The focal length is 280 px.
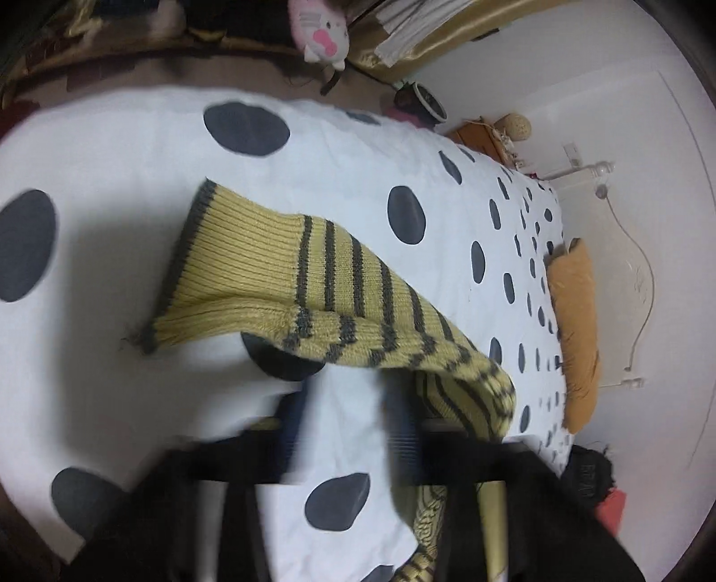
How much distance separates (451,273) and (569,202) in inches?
60.65

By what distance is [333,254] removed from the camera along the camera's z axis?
7.98 inches

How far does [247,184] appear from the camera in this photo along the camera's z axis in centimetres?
18.1

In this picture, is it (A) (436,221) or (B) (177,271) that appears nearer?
(B) (177,271)

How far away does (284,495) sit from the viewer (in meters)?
0.162

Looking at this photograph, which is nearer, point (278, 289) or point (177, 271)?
point (177, 271)

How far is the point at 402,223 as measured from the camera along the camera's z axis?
0.299 metres

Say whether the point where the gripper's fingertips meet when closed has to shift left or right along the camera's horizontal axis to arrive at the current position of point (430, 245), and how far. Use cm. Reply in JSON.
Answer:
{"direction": "right", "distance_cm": 10.0}

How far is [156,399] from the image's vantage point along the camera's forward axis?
4.83 inches

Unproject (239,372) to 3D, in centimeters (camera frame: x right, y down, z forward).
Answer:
(-7.0, 4.4, 15.7)

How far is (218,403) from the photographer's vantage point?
0.480 feet

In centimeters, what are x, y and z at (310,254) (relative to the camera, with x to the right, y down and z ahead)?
(-3.0, -3.2, 19.2)

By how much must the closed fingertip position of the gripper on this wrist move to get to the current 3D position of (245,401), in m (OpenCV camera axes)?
(-0.067, 0.028, 0.024)

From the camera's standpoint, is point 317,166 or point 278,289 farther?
point 317,166

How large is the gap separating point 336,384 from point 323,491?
93 millimetres

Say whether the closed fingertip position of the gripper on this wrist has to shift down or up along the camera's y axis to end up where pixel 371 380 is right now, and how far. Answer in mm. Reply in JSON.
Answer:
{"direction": "down", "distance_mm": 34}

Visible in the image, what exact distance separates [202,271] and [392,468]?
243mm

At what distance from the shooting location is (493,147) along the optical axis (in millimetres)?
1255

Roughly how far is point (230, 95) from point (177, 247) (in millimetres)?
161

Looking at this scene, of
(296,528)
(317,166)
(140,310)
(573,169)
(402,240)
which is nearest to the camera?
(140,310)

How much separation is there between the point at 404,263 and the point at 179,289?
0.218m

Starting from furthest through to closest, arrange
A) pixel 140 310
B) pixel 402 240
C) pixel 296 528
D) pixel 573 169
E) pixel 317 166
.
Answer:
pixel 573 169 > pixel 402 240 > pixel 317 166 > pixel 296 528 > pixel 140 310

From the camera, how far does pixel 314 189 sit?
8.70 inches

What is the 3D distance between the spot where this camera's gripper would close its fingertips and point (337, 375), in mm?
82

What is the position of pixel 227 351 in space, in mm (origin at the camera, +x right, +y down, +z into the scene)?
(-76, 31, 153)

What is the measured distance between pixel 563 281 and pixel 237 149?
3.877ft

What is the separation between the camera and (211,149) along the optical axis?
0.165 m
